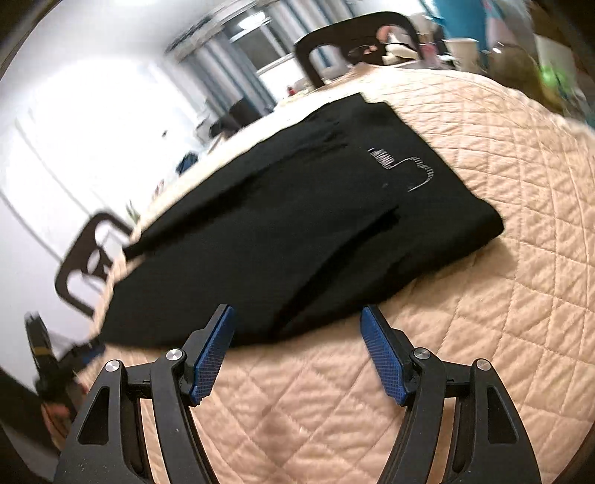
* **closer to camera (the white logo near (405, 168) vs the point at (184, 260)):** the white logo near (405, 168)
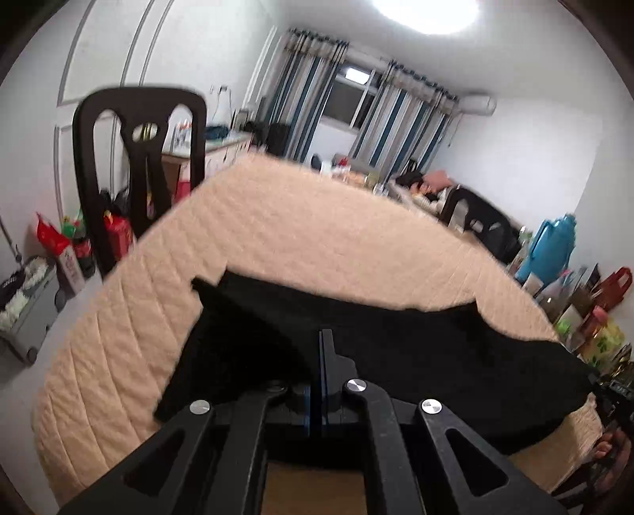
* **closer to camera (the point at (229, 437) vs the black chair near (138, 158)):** the point at (229, 437)
